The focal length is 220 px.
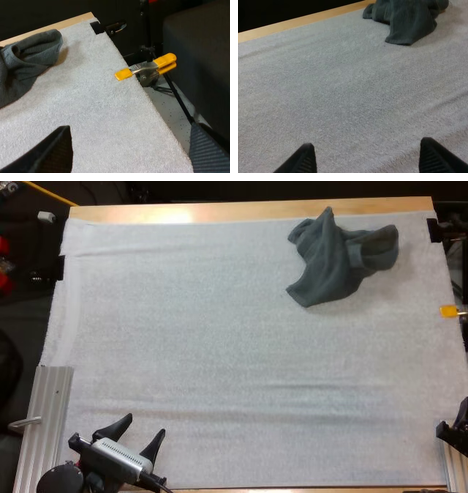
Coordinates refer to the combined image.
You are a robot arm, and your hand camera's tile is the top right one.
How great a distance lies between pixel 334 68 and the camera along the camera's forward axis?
0.400m

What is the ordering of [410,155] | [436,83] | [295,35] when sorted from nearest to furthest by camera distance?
[410,155] → [436,83] → [295,35]

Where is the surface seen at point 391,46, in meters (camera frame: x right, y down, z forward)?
(0.068, -0.089, 0.443)

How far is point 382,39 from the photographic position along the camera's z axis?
0.461 metres

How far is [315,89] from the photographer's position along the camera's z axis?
0.363m

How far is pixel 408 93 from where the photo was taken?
354 mm

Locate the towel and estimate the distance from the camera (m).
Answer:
(406, 18), 0.450 m

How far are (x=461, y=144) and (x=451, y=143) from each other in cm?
1.3

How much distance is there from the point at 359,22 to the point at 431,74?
219mm

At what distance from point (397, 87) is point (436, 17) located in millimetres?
248

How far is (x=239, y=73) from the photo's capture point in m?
0.395

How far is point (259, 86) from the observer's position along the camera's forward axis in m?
0.370

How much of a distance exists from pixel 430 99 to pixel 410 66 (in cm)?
8.0

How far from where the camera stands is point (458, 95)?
350mm

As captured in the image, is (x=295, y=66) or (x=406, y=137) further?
(x=295, y=66)

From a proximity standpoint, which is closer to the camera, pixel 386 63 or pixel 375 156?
pixel 375 156

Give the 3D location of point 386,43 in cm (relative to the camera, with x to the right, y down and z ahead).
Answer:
(5.9, -9.7, 45.0)

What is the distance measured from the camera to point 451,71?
0.387 meters
